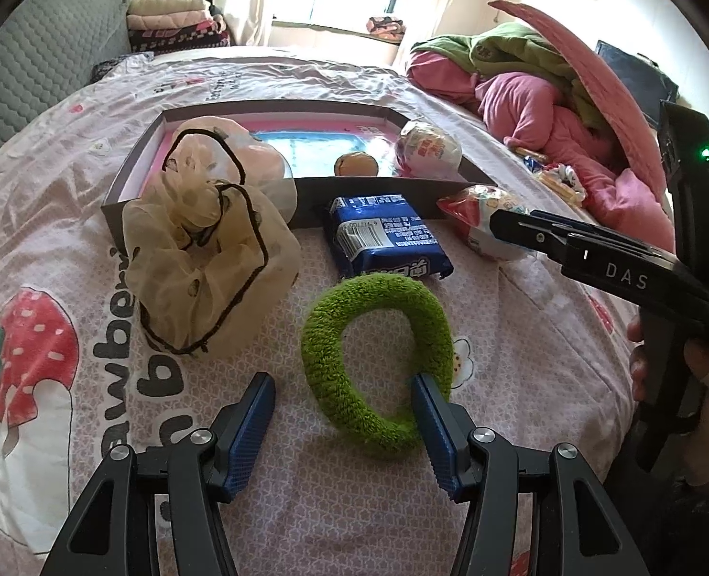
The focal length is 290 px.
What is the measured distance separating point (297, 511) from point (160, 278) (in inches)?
4.23

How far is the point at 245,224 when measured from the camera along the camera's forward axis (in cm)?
11.9

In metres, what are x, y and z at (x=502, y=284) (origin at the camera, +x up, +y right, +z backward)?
(0.004, 0.106, -0.192)

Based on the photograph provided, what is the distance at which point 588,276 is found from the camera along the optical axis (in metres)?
0.099

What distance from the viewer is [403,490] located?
0.311ft

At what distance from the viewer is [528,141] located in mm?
538

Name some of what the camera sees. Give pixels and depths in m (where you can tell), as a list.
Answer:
- blue snack pack (388, 237): 0.157 m
- beige scrunchie (202, 255): 0.123 m
- green fuzzy hair ring (375, 357)

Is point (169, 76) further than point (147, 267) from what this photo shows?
Yes

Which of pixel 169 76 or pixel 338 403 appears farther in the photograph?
pixel 169 76

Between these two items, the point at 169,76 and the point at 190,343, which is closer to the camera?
the point at 190,343

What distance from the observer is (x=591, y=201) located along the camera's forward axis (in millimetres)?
436

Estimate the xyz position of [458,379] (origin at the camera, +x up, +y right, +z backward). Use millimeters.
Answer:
(-46, 53, -139)

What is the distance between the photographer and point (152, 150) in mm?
214

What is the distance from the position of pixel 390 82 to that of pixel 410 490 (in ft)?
2.821

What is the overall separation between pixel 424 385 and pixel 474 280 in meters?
0.106

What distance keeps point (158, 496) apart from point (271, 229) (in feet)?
0.395

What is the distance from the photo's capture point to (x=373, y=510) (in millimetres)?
87

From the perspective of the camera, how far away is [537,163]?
1.612ft
